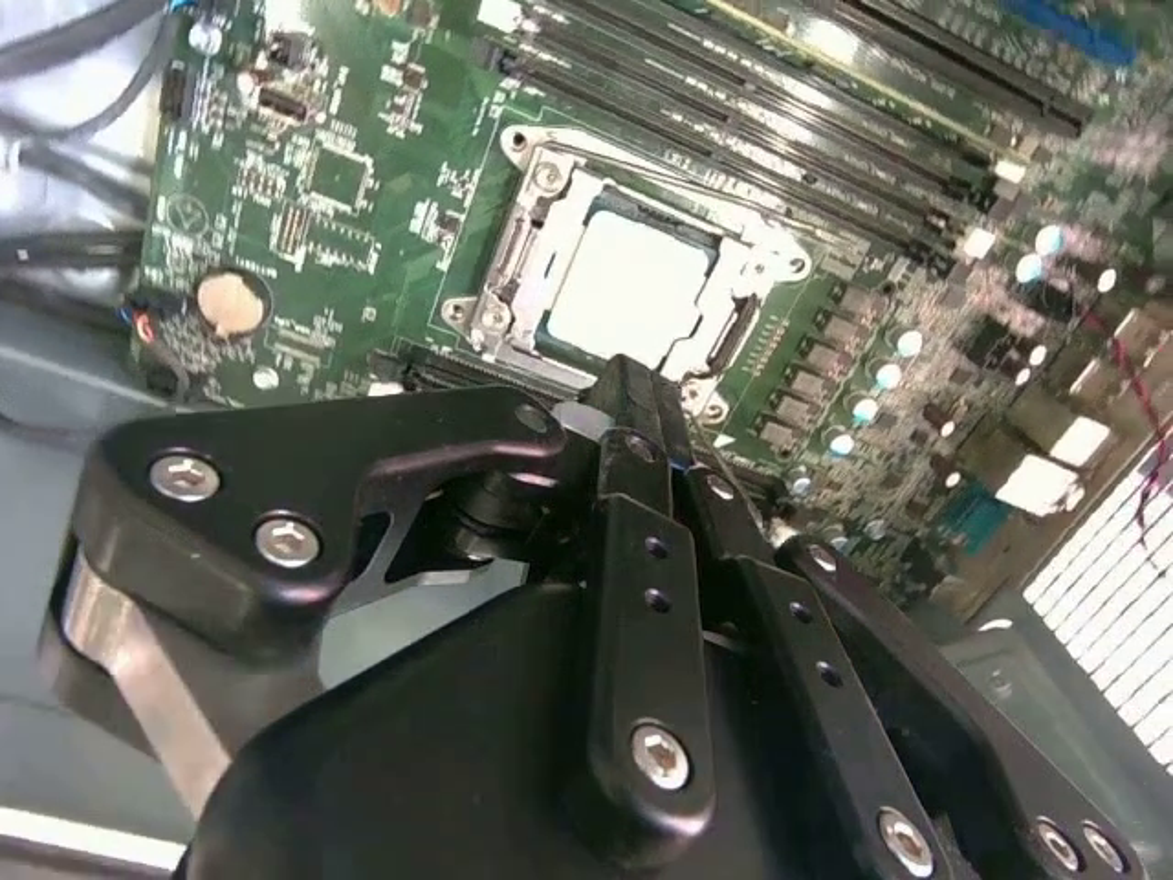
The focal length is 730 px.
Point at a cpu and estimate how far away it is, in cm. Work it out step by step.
Pixel: (627, 275)
Opposite edges: (569, 268), (696, 322)
Size in the image = sqrt((696 - 569)^2 + (322 - 268)^2) = 138 px
Actual size: about 4.4 cm
Distance = focal length * actual size / size in the image = 730 * 4.4 / 138 = 23.3 cm
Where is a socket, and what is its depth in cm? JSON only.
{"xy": [515, 275], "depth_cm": 22.6}
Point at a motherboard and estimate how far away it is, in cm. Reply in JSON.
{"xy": [350, 184], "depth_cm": 21.8}
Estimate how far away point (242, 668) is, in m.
0.068
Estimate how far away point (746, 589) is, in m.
0.096
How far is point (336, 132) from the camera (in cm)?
21.1
